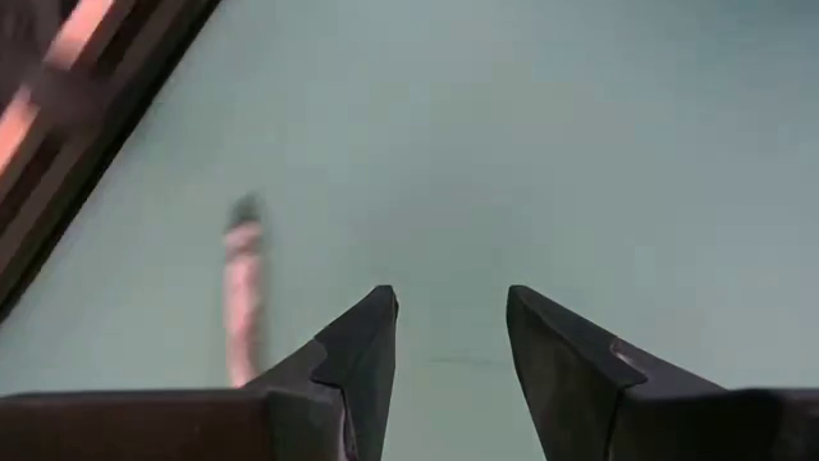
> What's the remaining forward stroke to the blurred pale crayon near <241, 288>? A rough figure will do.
Roughly 5 centimeters
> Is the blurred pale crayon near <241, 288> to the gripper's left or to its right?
Left
